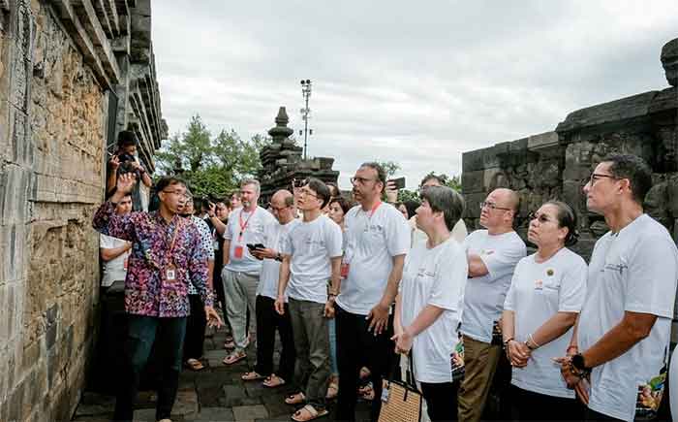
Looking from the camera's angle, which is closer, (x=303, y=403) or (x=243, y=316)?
(x=303, y=403)

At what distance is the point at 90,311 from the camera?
517 centimetres

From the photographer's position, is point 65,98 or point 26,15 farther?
point 65,98

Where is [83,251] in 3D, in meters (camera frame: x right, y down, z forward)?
(-2.28, 0.36, 4.82)

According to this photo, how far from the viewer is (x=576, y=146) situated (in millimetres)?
4641

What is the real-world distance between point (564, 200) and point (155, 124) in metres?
13.2

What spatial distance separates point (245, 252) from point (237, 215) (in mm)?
489

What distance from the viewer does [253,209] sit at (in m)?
6.46

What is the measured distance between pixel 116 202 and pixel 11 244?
4.69 ft

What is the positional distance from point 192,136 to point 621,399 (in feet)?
176

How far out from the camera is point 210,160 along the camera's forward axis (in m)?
53.6

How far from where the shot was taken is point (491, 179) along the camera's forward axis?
645 centimetres

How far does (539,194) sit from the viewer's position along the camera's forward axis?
559 centimetres

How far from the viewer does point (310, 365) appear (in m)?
5.23

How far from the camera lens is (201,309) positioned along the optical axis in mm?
6371

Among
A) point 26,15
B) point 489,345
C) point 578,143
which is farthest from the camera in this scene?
point 578,143

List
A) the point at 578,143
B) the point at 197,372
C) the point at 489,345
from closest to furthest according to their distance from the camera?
the point at 489,345
the point at 578,143
the point at 197,372

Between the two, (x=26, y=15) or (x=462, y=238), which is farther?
(x=462, y=238)

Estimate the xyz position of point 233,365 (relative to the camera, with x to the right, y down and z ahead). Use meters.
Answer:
(-1.24, 1.81, 6.36)

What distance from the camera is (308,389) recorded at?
189 inches

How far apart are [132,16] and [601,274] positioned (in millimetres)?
7278

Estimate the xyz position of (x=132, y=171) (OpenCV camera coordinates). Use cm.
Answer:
(-182, -35, 475)

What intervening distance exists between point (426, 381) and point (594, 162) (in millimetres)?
2449
